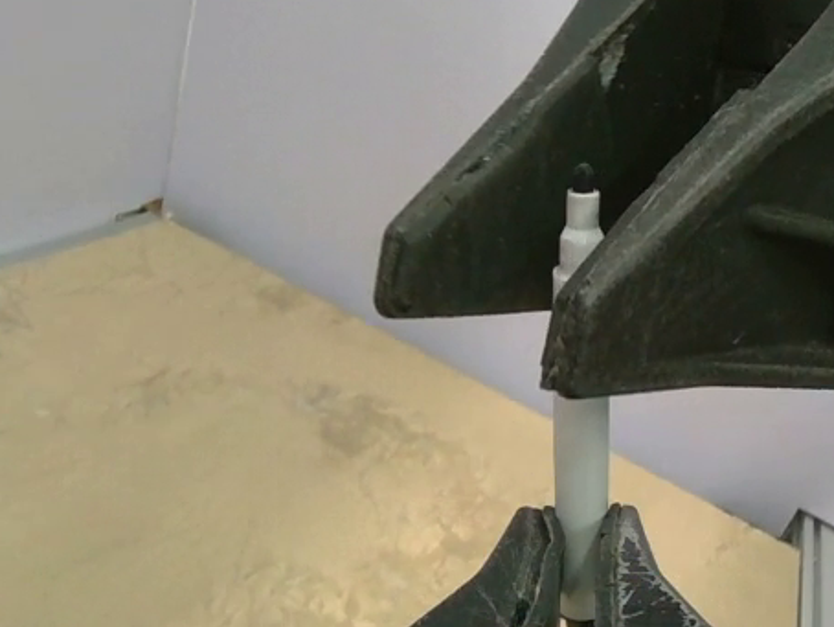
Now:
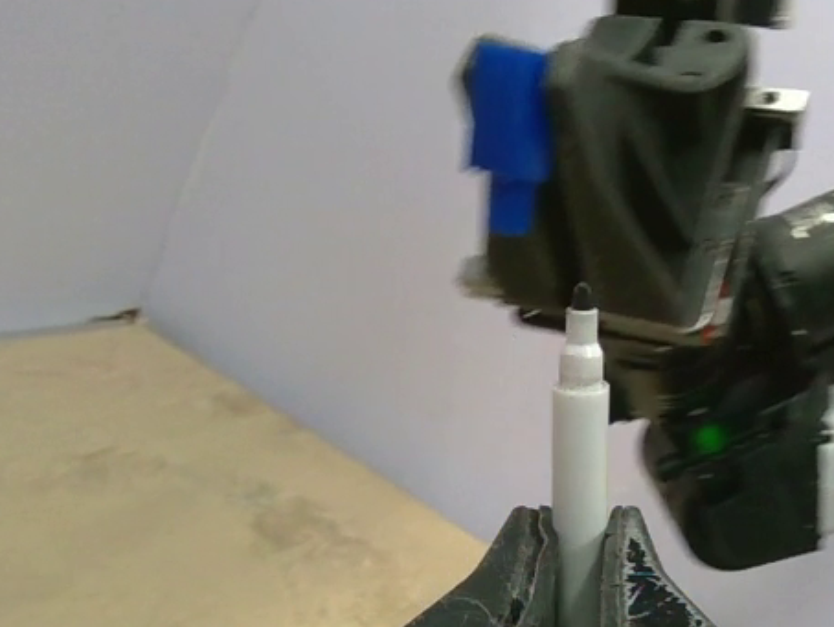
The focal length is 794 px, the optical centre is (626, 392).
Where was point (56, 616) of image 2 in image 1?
[151, 560]
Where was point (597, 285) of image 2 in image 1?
moved
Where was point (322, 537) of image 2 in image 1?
[390, 437]
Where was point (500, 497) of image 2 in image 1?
hidden
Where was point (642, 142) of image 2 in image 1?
moved
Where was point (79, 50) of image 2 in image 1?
out of view
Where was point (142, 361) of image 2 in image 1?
[177, 261]
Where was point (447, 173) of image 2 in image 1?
[468, 21]
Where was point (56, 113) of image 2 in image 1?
out of view
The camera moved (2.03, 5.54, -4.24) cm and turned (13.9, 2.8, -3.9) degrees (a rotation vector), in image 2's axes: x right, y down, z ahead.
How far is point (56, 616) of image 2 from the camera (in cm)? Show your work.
Same point in image 1: (151, 560)
Lens distortion: too large to triangulate
Depth by eye ≈ 45.7 cm
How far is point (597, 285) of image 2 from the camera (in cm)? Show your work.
Same point in image 1: it moved, so can't triangulate
Depth by eye ≈ 19.1 cm
